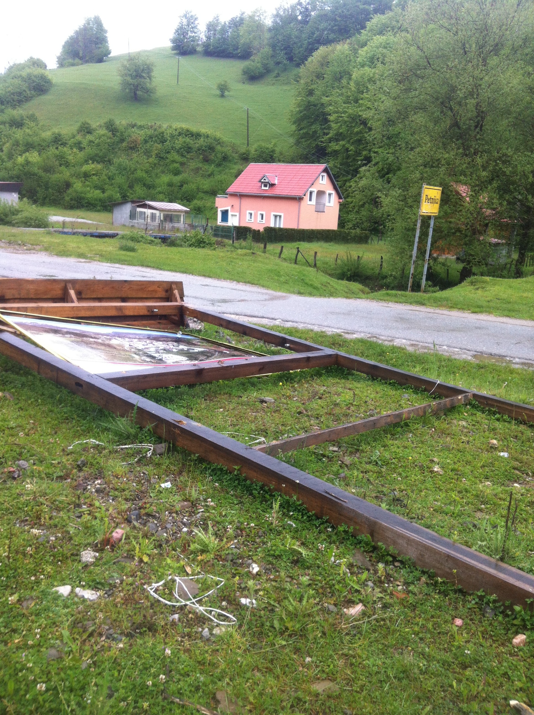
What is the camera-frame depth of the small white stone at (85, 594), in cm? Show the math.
Edges: (75, 591), (99, 596)
Physical size across the line of sight ≈ 9.6 cm
Apparent size = √((99 − 75)² + (596 − 591)²) = 25 px
Focal length ≈ 590 px
Depth = focal length × physical size / apparent size = 590 × 9.6 / 25 = 226.6 cm
